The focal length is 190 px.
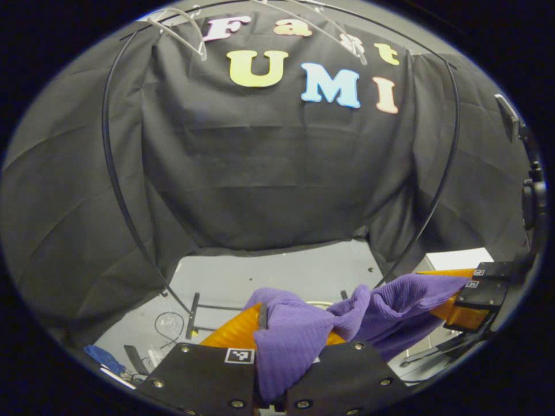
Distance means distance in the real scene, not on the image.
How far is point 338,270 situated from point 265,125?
47.21 inches

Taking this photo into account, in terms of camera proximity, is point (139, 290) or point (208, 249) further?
point (208, 249)

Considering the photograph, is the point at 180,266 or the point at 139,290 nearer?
the point at 139,290

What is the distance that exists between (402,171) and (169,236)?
176.8 centimetres

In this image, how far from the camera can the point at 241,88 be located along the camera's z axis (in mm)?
773

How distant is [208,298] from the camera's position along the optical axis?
1.018 metres

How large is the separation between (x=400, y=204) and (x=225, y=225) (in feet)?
4.300

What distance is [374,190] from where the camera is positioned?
47.94 inches

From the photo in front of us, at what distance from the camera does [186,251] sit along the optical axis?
1348mm

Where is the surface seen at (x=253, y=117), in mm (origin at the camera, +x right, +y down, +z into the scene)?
(-121, -553, 872)

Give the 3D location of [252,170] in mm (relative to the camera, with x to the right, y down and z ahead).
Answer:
(-140, -246, 1044)

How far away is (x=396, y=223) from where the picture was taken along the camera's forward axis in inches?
48.16

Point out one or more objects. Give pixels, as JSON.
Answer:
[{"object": "black rail", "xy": [108, 150]}, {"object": "purple knit garment", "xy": [296, 335]}]

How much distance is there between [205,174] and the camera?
1037 mm

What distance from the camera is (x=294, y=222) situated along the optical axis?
129.3 centimetres

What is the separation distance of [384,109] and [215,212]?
1.336 m

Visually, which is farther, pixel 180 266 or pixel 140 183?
pixel 180 266

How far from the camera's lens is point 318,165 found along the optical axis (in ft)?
3.439
